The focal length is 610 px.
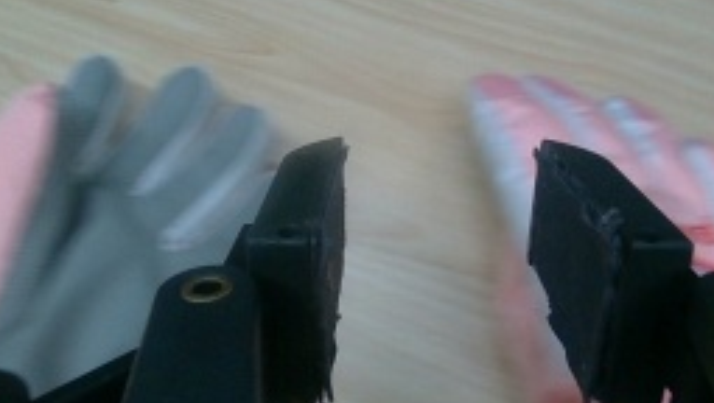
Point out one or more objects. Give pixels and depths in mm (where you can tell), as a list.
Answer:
- pink glove (628, 166)
- grey-palmed glove (93, 208): 212 mm

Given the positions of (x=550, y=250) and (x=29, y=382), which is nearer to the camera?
(x=550, y=250)

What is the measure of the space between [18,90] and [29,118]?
10.4cm

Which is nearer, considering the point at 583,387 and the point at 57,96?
the point at 583,387

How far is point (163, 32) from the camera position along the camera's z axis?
308mm

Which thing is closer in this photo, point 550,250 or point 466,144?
point 550,250

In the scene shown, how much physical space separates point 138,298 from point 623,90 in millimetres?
227

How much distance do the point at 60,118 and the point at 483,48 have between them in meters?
0.192

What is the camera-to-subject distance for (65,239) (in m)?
0.203

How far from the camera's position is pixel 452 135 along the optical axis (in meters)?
0.268

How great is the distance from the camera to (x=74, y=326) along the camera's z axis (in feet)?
0.625

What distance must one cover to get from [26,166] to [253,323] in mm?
162

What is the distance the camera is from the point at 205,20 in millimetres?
311

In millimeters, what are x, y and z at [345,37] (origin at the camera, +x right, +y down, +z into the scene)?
(-5, -83, 302)

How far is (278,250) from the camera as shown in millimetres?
76

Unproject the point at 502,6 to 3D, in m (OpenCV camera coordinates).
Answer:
(0.077, -0.102, 0.311)

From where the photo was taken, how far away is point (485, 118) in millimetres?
217

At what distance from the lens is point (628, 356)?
7.8cm
